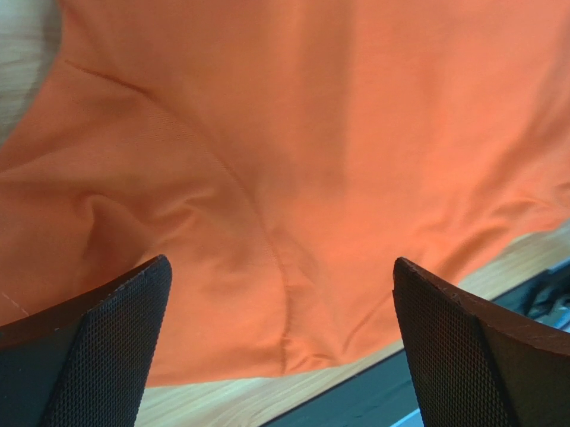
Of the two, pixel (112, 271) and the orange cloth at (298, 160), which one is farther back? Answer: the orange cloth at (298, 160)
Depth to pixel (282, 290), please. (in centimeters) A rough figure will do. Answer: 21 centimeters
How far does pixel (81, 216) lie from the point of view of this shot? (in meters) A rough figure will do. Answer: 0.14 meters
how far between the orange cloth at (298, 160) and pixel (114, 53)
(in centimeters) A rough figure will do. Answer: 9 centimeters
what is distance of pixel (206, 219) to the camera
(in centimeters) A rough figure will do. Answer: 17 centimeters
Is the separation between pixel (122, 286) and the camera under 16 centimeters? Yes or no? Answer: yes
